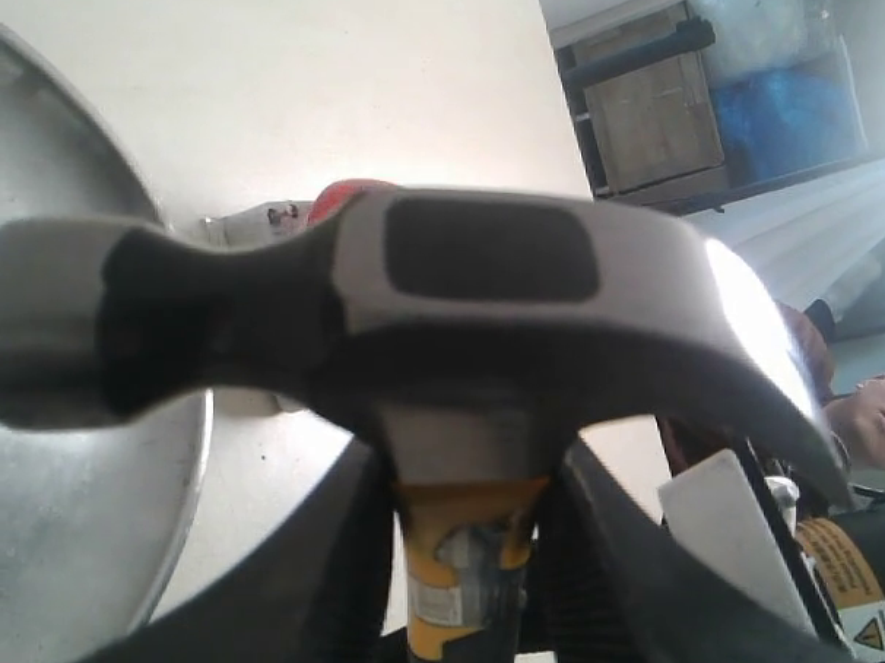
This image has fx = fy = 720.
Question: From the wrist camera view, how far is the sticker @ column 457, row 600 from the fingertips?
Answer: 1.9cm

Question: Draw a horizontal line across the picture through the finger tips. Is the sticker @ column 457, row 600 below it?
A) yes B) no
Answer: A) yes

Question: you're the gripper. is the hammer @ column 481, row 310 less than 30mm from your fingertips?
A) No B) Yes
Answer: A) No

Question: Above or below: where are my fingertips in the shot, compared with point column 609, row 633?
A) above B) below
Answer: A) above

